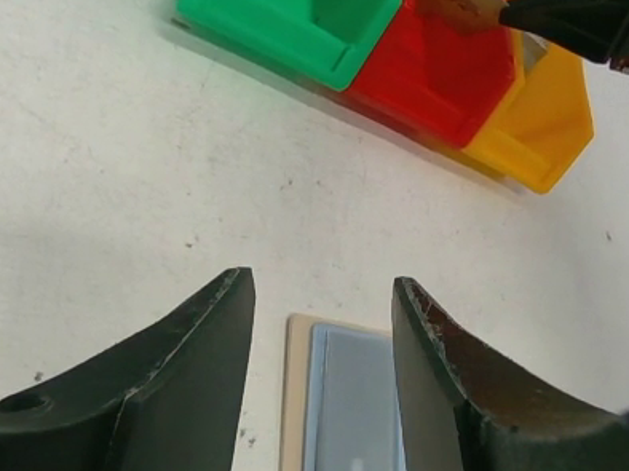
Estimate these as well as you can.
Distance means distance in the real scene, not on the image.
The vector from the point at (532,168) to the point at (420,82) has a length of 0.120 m.
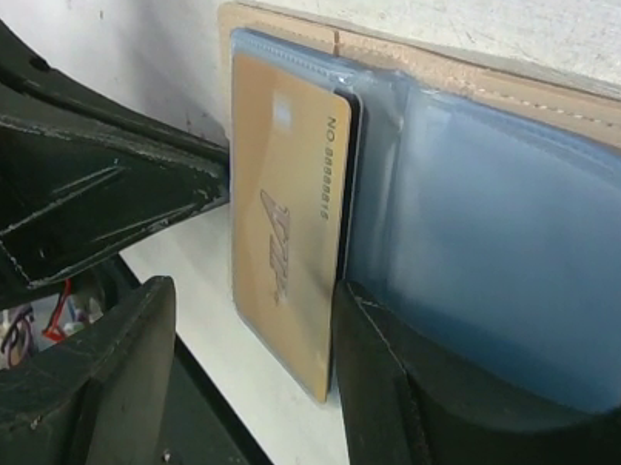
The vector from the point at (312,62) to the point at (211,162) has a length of 0.063 m.
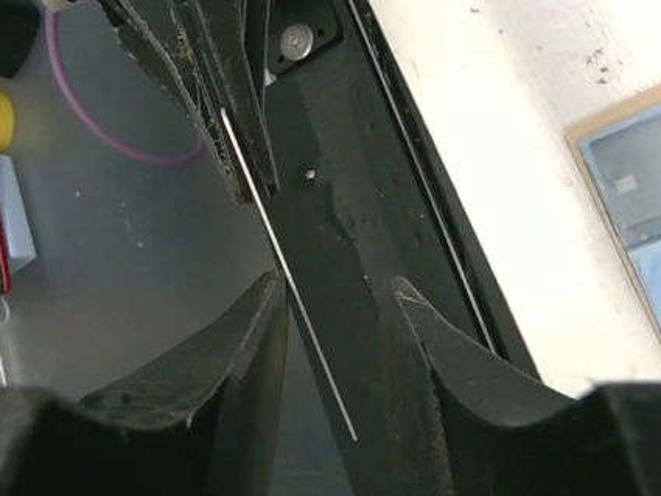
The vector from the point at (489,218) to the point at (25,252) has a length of 0.474 m.
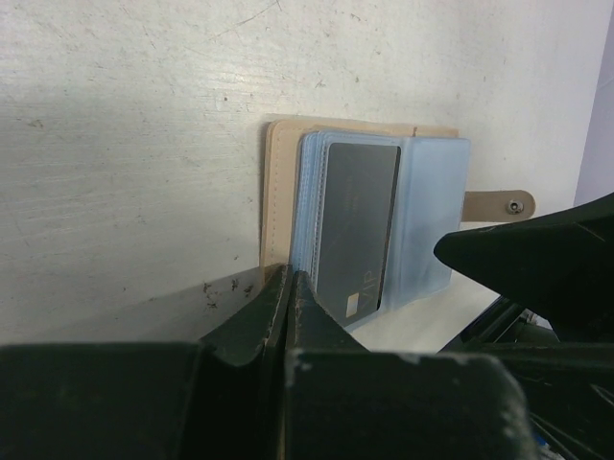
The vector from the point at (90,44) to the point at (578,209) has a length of 0.207 m.
